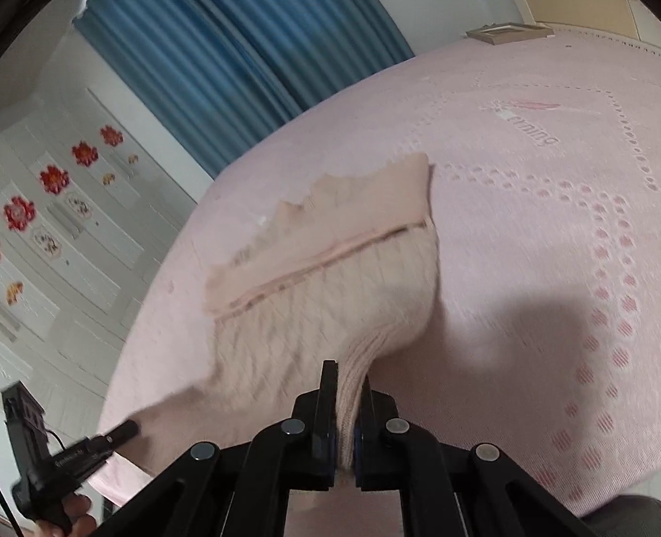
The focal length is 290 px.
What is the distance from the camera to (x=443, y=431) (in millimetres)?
173

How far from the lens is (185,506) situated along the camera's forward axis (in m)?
0.04

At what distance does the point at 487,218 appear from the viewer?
28.1 centimetres

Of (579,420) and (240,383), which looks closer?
(579,420)

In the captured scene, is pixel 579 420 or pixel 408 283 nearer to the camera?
pixel 579 420

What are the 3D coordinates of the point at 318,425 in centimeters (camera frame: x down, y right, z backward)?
(4.6, -0.4, -7.8)

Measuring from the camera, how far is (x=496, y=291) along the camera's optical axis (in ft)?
0.73

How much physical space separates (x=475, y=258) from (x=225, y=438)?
1.011 ft

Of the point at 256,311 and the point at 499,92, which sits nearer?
the point at 256,311

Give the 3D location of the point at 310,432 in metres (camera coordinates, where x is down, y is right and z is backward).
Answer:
(0.047, -0.006, -0.075)

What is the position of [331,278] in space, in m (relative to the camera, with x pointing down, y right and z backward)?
(0.012, 0.001, -0.351)

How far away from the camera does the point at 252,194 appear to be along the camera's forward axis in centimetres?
84.1

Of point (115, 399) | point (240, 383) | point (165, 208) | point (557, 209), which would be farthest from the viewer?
point (165, 208)

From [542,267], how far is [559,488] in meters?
0.18

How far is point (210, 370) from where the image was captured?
1.212 feet

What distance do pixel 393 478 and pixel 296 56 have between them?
2.25 metres

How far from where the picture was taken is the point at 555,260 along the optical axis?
20.3cm

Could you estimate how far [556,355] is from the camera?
15.8 cm

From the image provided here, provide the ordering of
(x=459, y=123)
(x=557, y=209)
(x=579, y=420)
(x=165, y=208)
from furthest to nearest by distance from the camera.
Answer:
(x=165, y=208)
(x=459, y=123)
(x=557, y=209)
(x=579, y=420)

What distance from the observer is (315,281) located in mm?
363

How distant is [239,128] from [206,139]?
30.1 centimetres

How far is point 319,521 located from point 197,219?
1.21 m

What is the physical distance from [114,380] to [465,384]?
3.211 feet
